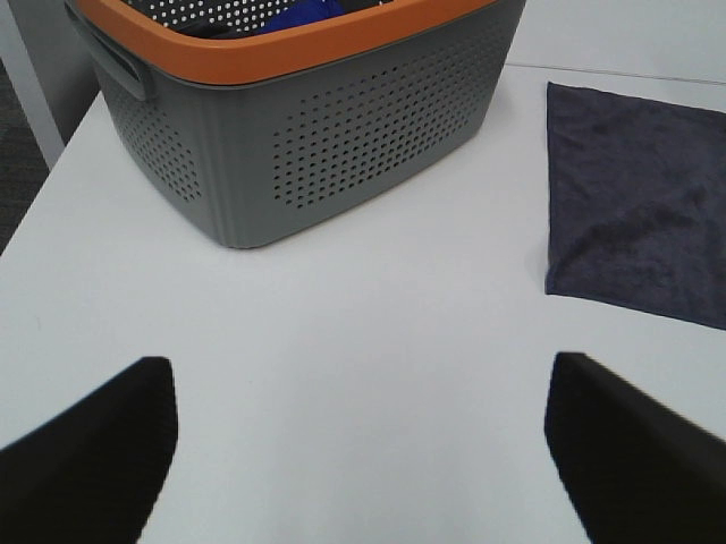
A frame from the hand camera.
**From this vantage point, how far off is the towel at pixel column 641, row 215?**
52.9 cm.

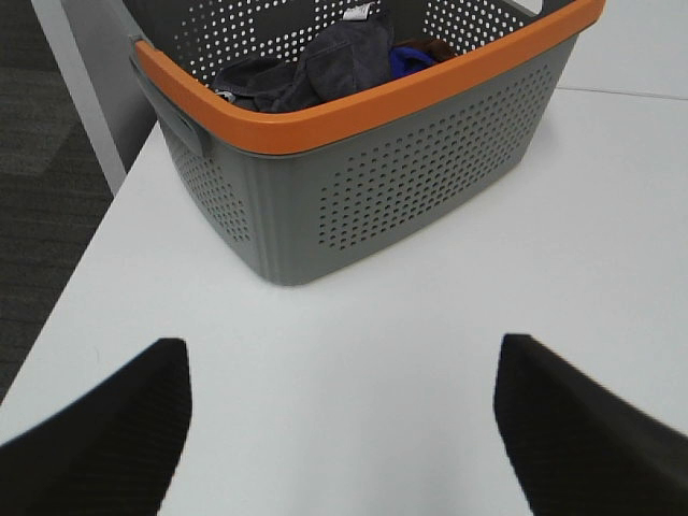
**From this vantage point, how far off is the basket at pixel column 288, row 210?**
37.1 cm.

